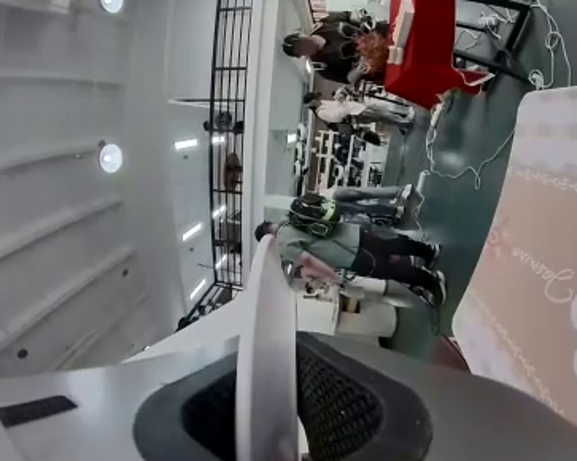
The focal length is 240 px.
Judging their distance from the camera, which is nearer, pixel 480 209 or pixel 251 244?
pixel 480 209

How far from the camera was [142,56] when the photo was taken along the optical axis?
329.8 cm

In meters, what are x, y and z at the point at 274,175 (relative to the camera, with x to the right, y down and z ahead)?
(-0.261, -0.997, 4.285)

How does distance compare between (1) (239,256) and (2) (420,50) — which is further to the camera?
(1) (239,256)

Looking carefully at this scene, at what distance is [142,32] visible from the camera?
3.10 m

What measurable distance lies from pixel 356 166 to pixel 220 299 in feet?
12.19

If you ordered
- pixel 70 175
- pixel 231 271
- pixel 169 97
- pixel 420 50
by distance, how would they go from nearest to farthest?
1. pixel 420 50
2. pixel 70 175
3. pixel 169 97
4. pixel 231 271

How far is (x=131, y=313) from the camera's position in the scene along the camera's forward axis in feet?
15.36

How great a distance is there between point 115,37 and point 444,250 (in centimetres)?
552.0

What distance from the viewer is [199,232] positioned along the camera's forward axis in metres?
5.98

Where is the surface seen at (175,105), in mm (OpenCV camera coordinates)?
(-2289, -2494, 4236)

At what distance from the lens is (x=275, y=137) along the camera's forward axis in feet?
13.03

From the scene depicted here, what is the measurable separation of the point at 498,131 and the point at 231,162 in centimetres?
393.2

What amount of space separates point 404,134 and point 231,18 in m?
3.27

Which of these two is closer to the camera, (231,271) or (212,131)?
(212,131)

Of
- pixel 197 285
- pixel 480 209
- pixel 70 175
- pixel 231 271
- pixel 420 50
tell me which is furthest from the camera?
pixel 197 285

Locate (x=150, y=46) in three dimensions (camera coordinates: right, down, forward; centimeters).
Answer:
(-245.8, -319.9, 322.7)

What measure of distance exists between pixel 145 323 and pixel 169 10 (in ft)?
21.30

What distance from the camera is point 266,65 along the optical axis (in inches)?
125.36

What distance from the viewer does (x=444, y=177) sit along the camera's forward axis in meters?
1.71

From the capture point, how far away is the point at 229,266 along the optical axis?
15.932 ft

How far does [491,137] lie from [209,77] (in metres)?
4.19

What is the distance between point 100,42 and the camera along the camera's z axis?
267.2cm
